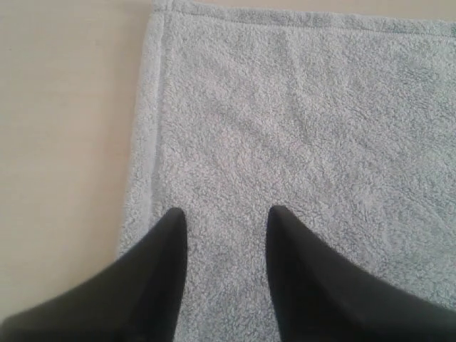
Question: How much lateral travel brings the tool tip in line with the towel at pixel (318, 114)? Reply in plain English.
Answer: The lateral offset of the towel at pixel (318, 114) from the gripper fingertips is 2.8 inches to the right.

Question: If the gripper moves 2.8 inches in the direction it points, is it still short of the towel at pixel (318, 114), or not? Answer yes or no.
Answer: yes

